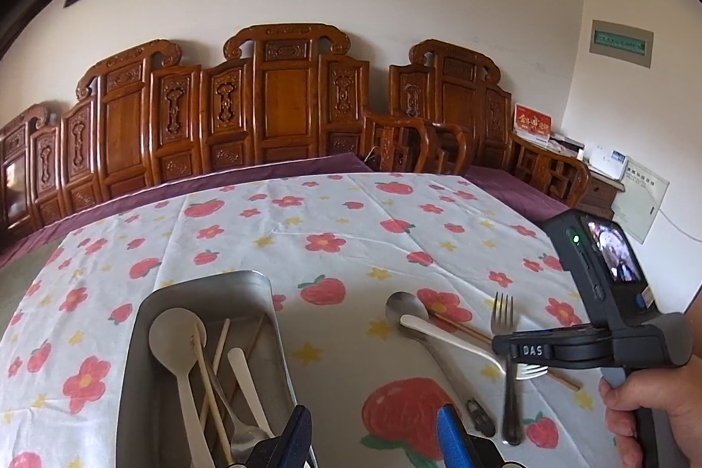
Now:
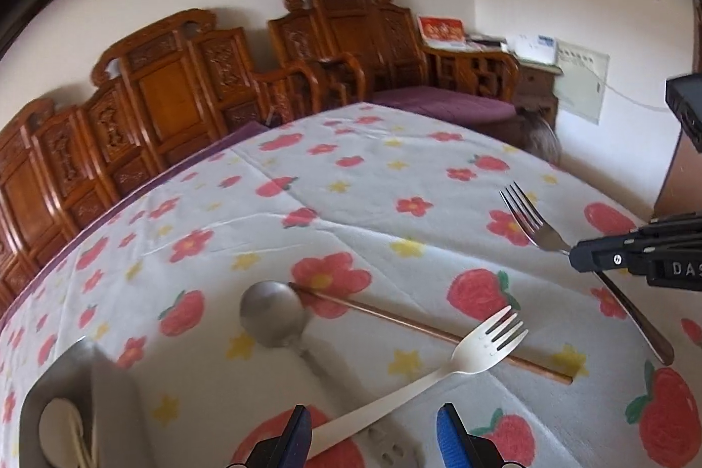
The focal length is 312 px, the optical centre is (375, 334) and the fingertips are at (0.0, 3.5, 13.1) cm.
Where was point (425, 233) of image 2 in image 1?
[507, 299]
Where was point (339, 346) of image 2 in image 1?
[451, 350]
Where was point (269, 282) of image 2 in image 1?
[409, 295]
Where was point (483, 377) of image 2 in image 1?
[533, 391]
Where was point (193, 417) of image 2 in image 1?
[335, 364]
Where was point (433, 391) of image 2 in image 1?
[504, 392]
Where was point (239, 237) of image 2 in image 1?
[371, 254]
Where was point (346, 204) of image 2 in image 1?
[454, 261]
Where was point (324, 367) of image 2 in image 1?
[444, 360]
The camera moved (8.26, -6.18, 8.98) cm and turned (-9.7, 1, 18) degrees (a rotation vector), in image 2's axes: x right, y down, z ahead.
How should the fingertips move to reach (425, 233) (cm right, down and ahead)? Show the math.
In image 1: (507, 299)
Lens distortion: too large to triangulate
Estimated depth ≈ 25.2 cm
Right of the camera ≈ 4.3 cm
Down from the camera ≈ -8.5 cm
From the fingertips = (right, down, depth) - fingertips = (4.3, -8.5, 25.2) - (0.0, 3.5, 13.1) = (4.3, -12.0, 12.1) cm
Is that point where the fingertips would close? no
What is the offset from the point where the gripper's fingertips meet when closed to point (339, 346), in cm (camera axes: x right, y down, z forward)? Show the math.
In image 1: (451, 350)
Lens distortion: small
Without the rotation = (451, 350) rotated by (9.7, -1, -18) degrees = (439, 274)
Disparity in x = 439 - 339 = 100 px
Pixels from centre = 439 - 375 = 64 px
Depth = (focal length × move right - pixels from centre × move ahead) / disparity = (312 × 8.26 - 64 × 8.98) / 100 = (2577.12 - 574.72) / 100 = 2002.4 / 100 = 20.0 cm
Right of the camera = (x - centre x) × depth / focal length = (339 - 375) × 20.0 / 312 = -2.3 cm
Down from the camera = (y - centre y) × depth / focal length = (346 - 334) × 20.0 / 312 = 0.8 cm
From the fingertips = (right, down, depth) - fingertips = (-2.3, 0.8, 20.0) - (0.0, 3.5, 13.1) = (-2.3, -2.7, 6.9) cm
Is that point where the fingertips would close? no
